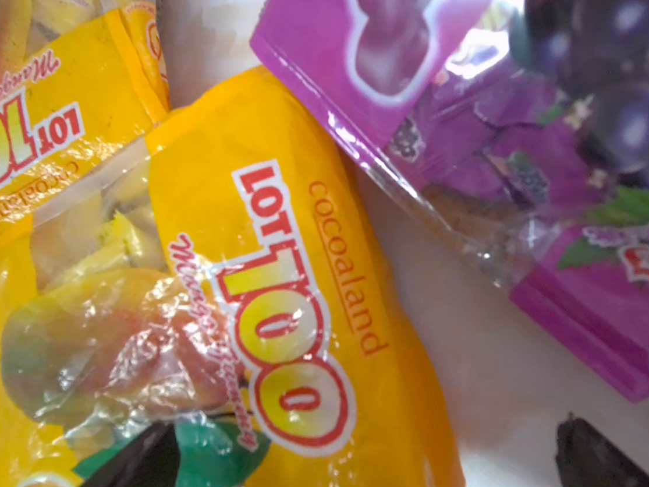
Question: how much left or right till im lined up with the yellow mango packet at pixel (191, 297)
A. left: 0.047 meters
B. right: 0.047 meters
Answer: A. left: 0.047 meters

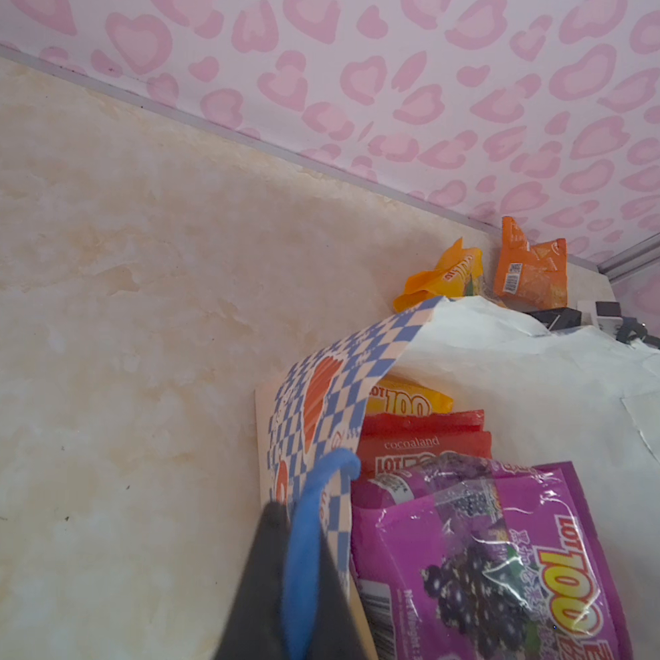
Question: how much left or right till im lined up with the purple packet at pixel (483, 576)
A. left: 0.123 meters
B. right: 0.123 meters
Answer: B. right: 0.123 meters

